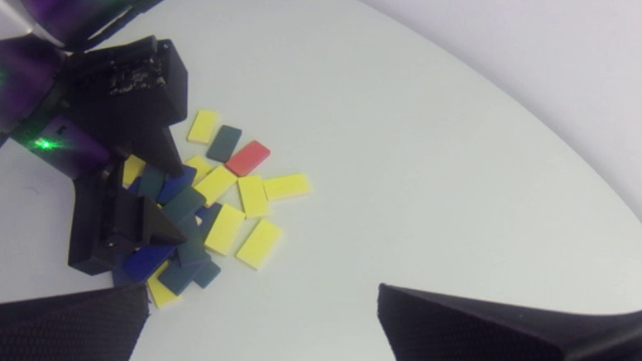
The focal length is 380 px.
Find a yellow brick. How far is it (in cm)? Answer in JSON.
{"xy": [265, 235], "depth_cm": 31.5}
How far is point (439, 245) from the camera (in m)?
0.329
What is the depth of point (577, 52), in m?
0.369
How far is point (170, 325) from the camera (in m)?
0.271
